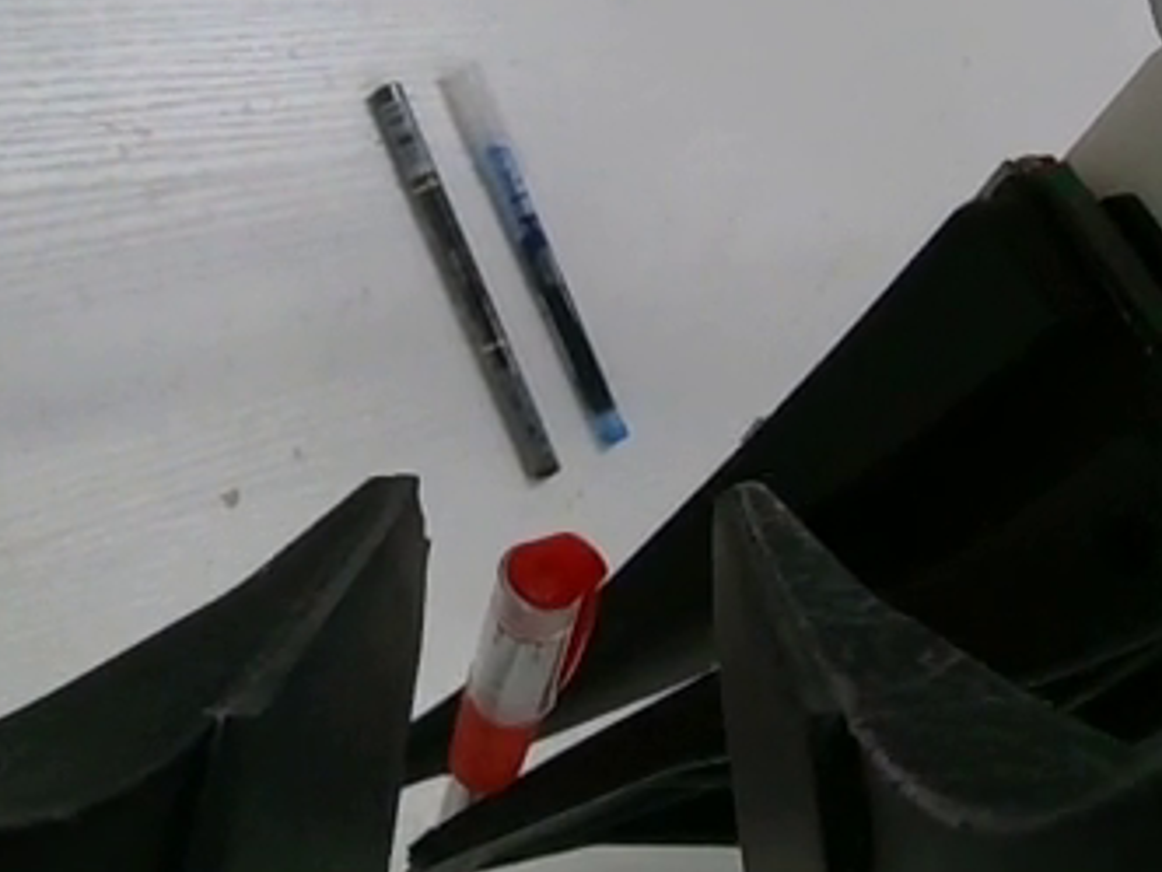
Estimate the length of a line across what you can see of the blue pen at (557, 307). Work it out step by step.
Physical size ≈ 14.0 cm
Opposite edges: (457, 73), (616, 443)
Apparent size = √((616 - 457)² + (443 - 73)²) = 403 px
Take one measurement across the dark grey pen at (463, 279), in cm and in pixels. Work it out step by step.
Physical size ≈ 14.0 cm
Opposite edges: (382, 89), (548, 476)
Apparent size = √((548 - 382)² + (476 - 89)²) = 421 px
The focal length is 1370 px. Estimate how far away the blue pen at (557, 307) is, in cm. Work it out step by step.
Depth = focal length × physical size / apparent size = 1370 × 14.0 / 403 = 47.6 cm
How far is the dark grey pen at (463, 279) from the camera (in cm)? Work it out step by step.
Depth = focal length × physical size / apparent size = 1370 × 14.0 / 421 = 45.6 cm
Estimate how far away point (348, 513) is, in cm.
13.2
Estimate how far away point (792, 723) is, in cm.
8.2
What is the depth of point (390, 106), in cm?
45.3
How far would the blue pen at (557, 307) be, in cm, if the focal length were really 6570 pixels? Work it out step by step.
Depth = focal length × physical size / apparent size = 6570 × 14.0 / 403 = 228.2 cm
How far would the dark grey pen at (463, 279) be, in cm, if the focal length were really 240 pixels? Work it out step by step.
Depth = focal length × physical size / apparent size = 240 × 14.0 / 421 = 8.0 cm
